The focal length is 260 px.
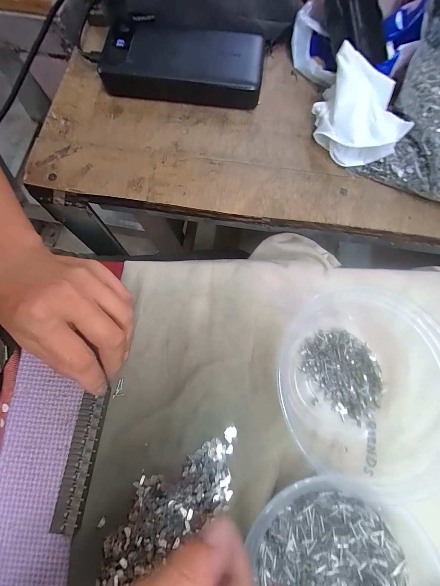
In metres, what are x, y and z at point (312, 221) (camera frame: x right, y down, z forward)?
(0.083, -0.064, 0.231)

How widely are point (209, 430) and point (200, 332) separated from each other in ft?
0.259

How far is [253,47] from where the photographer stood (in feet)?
0.842

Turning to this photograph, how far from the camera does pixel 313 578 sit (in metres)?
0.168

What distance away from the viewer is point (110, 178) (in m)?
0.234

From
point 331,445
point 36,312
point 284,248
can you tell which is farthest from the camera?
point 284,248

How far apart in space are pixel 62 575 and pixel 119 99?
0.404 metres

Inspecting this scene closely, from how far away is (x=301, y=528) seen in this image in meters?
0.177

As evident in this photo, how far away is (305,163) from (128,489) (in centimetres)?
31.5

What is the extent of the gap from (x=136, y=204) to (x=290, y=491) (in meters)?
0.256

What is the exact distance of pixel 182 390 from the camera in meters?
0.214

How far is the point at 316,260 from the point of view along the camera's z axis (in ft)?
0.846

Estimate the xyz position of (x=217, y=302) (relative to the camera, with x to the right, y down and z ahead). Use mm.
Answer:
(-3, 9, 234)

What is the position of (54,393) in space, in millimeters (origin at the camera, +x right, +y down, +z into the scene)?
(-138, 84, 215)

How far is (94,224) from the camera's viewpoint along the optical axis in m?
0.286

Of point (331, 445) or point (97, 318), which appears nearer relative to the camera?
point (97, 318)

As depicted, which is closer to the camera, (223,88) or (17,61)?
(223,88)

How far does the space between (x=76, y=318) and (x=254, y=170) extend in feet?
0.647

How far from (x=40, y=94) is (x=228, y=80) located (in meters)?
1.004

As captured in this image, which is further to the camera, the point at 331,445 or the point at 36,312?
the point at 331,445

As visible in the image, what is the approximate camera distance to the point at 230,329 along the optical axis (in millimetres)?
226

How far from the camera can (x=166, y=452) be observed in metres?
0.202

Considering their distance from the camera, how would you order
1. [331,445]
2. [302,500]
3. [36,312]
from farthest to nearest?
[331,445]
[302,500]
[36,312]
